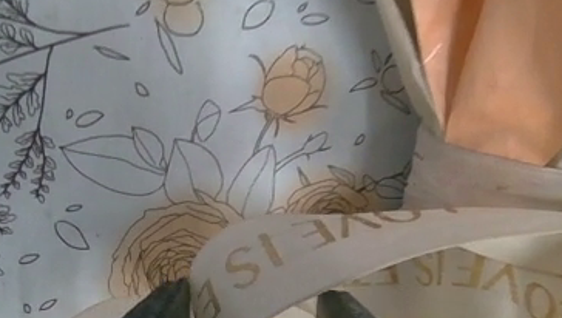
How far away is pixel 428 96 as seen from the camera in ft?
0.494

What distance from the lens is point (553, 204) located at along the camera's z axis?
15.1cm

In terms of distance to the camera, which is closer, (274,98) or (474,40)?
(474,40)

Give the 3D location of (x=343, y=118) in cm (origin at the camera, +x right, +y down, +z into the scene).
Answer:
(1.7, -1.1, 18.1)

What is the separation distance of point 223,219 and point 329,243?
0.048 metres

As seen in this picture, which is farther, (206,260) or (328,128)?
(328,128)

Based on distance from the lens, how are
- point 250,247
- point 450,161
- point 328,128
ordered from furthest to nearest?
point 328,128
point 450,161
point 250,247

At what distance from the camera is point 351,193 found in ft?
0.608

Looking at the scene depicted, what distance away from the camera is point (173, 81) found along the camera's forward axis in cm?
16.3

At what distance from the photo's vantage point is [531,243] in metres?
0.152

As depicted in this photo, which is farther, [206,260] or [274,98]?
[274,98]

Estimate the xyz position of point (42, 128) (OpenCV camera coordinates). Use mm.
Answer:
(-55, -7, 153)

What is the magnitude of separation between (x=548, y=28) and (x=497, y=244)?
4.8 centimetres

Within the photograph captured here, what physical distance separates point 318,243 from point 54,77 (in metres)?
0.072

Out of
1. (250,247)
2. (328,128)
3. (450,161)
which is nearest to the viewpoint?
(250,247)

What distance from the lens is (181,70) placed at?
0.163 metres

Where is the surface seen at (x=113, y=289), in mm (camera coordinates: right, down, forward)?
(-43, 33, 165)

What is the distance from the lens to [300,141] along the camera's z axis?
0.177 metres

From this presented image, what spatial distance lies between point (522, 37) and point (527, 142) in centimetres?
2.3

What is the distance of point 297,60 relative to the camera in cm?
17.4

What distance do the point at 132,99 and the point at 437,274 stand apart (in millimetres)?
84

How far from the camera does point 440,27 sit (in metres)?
0.144

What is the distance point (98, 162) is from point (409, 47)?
77 millimetres
